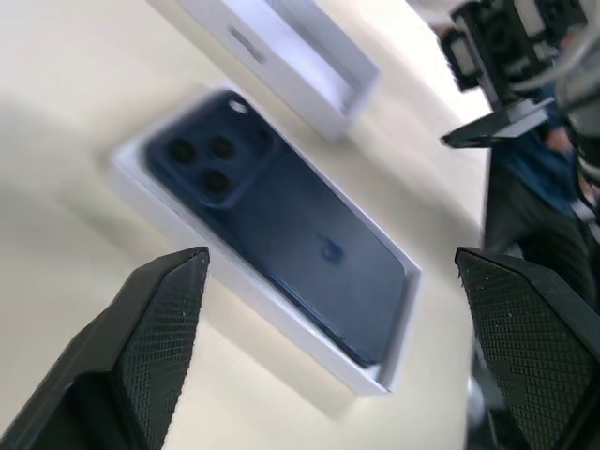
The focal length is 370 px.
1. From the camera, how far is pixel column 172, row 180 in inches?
About 6.1 in
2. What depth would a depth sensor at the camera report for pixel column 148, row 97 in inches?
About 7.6 in
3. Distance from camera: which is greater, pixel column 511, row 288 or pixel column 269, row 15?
Pixel column 269, row 15
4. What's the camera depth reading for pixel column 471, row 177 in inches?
About 15.4 in
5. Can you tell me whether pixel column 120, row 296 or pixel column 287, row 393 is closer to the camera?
Pixel column 120, row 296
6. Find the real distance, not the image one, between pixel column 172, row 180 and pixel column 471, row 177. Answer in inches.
About 13.1 in
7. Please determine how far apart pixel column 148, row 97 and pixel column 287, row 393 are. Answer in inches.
About 6.5 in
